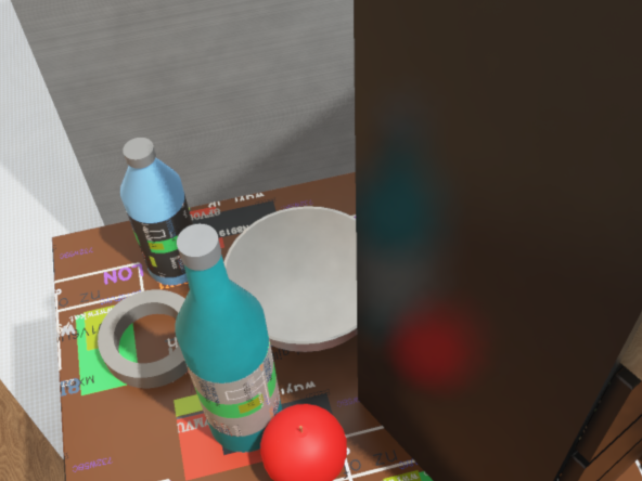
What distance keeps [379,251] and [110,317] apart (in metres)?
0.40

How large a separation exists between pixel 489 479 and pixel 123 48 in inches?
33.60

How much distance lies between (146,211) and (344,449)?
0.31 meters

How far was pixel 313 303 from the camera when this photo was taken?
89.4cm

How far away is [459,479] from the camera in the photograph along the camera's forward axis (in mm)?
709

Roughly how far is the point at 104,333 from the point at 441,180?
51.6 cm

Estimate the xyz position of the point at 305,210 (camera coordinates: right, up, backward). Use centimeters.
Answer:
(-1.8, 3.3, -89.3)

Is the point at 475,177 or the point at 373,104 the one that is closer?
the point at 475,177

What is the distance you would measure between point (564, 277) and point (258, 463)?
462 millimetres

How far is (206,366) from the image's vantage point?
0.66 metres

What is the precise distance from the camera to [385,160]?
1.654 ft

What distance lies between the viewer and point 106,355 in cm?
84.1

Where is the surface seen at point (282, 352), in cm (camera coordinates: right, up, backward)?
(-4.2, -12.1, -86.3)

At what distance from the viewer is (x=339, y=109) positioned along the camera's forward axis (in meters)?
1.41

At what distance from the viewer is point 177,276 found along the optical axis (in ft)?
2.99

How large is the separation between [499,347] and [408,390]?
19.1 centimetres

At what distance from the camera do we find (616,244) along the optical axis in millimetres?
370

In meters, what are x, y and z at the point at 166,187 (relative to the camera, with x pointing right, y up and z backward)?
(-0.157, 0.054, -0.814)

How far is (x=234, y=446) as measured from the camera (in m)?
0.79
